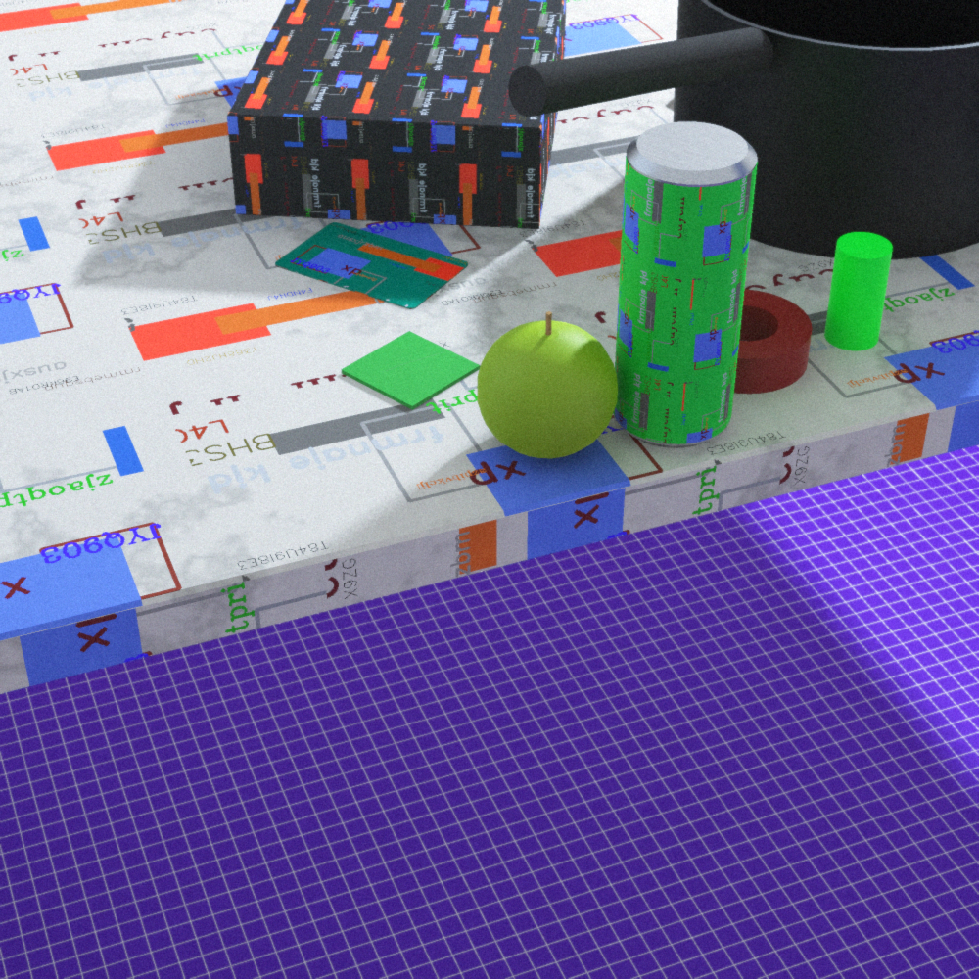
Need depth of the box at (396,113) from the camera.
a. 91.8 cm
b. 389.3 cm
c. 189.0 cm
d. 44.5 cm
a.
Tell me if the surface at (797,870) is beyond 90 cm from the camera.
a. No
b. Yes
b.
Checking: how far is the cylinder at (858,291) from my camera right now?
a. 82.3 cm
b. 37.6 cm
a.
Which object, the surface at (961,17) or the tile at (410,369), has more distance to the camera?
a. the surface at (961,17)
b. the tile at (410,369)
a.
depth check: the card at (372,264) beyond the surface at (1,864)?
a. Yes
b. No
b.
